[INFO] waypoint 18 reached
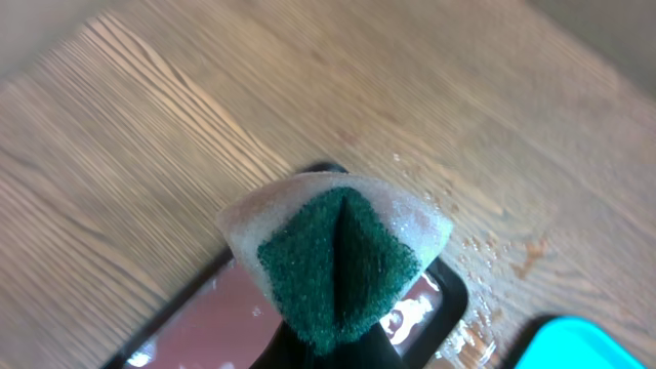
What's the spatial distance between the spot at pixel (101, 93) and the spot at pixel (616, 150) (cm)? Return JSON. {"estimate_cm": 57.1}
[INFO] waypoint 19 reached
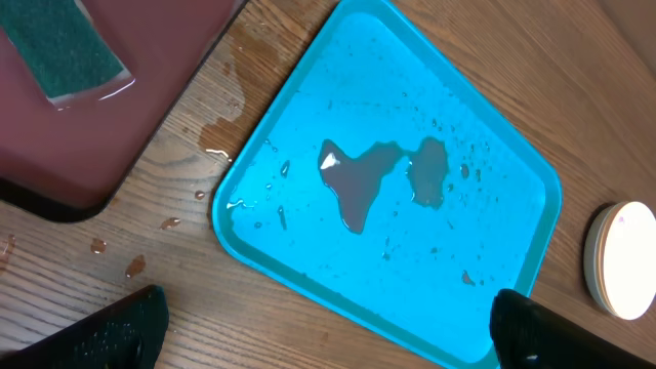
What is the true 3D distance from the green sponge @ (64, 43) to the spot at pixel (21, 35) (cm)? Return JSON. {"estimate_cm": 2.2}
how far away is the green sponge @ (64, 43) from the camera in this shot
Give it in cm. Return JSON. {"estimate_cm": 22.1}
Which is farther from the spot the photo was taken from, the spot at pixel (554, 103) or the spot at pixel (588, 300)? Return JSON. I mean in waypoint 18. {"estimate": "spot at pixel (554, 103)"}
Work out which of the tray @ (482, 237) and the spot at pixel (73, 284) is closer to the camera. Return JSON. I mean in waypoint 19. {"estimate": "spot at pixel (73, 284)"}
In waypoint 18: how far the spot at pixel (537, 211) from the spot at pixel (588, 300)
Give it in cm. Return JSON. {"estimate_cm": 10.1}
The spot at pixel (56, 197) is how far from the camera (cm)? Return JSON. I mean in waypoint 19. {"estimate_cm": 24.0}
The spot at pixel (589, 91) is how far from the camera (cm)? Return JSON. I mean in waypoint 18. {"estimate_cm": 40.1}
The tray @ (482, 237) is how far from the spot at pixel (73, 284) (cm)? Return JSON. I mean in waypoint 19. {"estimate_cm": 42.5}
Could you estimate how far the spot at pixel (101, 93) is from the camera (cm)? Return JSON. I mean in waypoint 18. {"estimate_cm": 33.6}
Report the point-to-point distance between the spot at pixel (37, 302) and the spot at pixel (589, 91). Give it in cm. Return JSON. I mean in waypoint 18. {"estimate_cm": 61.9}
